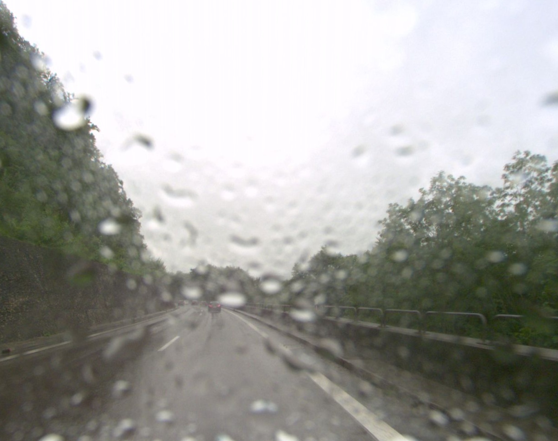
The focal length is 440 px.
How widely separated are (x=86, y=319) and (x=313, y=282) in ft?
138

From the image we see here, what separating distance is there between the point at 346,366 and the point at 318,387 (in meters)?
2.09

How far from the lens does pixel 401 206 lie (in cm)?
3346

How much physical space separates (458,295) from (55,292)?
28.0m

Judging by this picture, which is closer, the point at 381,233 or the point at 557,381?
the point at 557,381

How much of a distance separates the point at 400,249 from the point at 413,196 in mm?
4961

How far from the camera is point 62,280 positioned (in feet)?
69.3

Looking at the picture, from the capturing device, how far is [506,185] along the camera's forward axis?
26495 mm

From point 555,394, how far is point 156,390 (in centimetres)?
560

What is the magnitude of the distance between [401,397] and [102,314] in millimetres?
24144

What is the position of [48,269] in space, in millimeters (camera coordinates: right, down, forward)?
(-10915, 2226, 19655)

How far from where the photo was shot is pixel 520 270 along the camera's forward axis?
3060 centimetres

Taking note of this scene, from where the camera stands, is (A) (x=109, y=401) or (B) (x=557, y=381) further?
(A) (x=109, y=401)

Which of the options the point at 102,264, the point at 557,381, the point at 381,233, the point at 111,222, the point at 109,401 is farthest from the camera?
the point at 111,222

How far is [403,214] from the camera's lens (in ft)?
107

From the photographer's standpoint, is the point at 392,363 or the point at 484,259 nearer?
the point at 392,363

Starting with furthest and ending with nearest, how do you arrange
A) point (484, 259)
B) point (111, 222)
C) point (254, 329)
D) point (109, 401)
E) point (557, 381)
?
point (111, 222) > point (484, 259) > point (254, 329) > point (109, 401) > point (557, 381)

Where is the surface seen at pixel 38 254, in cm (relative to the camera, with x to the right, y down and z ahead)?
(-1108, 150, 1910)

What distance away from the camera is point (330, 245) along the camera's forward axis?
64377mm

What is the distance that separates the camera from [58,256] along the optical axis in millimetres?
21801

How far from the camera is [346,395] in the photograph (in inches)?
267

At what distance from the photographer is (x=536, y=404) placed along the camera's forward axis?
4.90 m

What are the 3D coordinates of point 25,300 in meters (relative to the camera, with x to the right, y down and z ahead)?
(-10.09, 3.06, 16.21)
